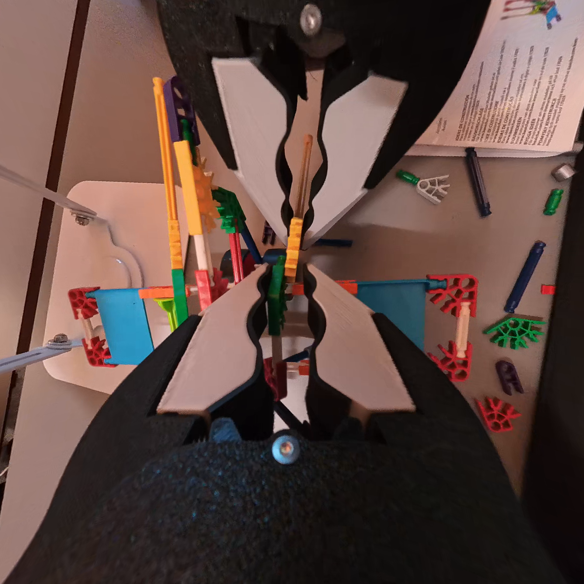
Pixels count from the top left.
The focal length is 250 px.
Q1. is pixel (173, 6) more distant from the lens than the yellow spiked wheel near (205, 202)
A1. No

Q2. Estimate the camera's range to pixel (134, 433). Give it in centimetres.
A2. ~5.8 centimetres

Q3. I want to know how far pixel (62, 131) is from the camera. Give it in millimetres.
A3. ~294 millimetres

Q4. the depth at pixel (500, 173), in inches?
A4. ~7.5 inches

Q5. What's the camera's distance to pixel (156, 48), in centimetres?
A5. ~26.9 centimetres

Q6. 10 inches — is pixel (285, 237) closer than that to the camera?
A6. Yes

